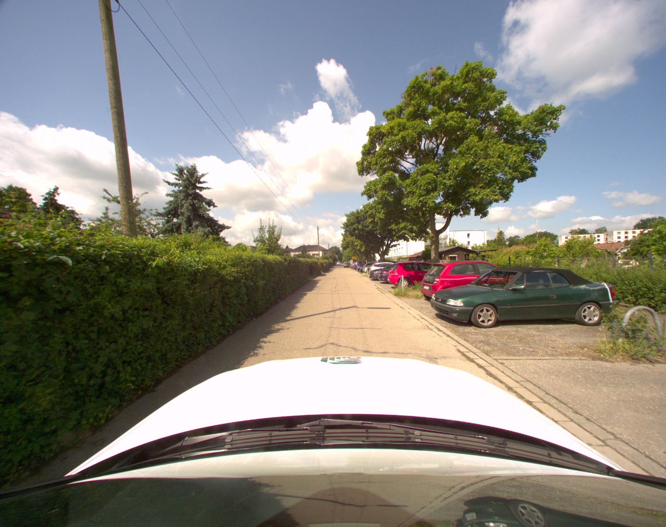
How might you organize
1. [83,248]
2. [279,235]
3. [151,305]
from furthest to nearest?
[279,235]
[151,305]
[83,248]

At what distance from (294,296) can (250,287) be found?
174 inches

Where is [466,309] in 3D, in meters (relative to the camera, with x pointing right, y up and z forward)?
(2.95, -1.08, 5.71)

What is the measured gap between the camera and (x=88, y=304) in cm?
254

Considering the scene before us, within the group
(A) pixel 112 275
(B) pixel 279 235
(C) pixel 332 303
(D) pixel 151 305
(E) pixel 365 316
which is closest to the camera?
(A) pixel 112 275

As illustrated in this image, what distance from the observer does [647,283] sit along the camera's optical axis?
281 inches

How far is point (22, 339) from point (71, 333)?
1.05 ft

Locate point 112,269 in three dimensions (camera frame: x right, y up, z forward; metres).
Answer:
(-2.45, -0.08, 2.71)

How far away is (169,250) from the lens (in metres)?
3.80

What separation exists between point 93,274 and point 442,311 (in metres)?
6.50

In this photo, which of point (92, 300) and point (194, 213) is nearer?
point (92, 300)

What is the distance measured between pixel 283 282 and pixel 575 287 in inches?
391

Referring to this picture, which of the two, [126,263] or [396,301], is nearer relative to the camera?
[126,263]

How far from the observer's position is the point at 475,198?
314 inches

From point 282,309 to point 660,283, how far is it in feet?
35.4

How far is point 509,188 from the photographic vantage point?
777 cm

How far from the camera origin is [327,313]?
7.52 m

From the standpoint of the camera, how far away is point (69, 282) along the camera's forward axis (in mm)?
2240

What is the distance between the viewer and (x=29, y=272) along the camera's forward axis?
2.04 meters

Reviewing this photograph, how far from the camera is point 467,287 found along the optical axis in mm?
6494

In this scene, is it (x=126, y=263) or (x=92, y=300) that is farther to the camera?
(x=126, y=263)

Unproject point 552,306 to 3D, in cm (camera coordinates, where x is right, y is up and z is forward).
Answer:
(499, -101, 580)

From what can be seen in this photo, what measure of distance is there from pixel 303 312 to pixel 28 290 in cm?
592
